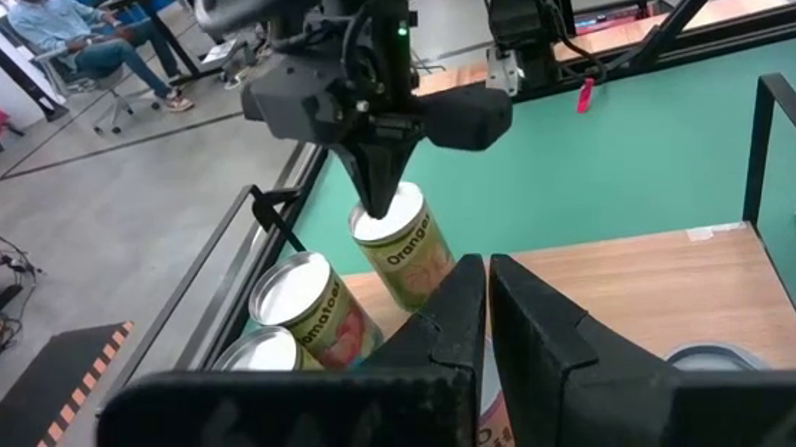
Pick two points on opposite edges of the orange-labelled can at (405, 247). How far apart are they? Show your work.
True size ≈ 6.2 cm
Edges: (372, 265), (440, 229)
Apparent size = sqrt((440 - 372)^2 + (265 - 229)^2) = 77 px
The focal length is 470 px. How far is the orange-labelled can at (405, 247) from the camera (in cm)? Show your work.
Distance from the camera = focal length * true size / apparent size = 470 * 6.2 / 77 = 37.8 cm
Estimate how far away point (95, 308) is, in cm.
228.9
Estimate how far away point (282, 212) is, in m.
0.67
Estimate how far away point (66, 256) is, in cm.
280.1
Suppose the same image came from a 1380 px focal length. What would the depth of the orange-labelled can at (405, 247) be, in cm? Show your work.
Distance from the camera = focal length * true size / apparent size = 1380 * 6.2 / 77 = 111.1 cm
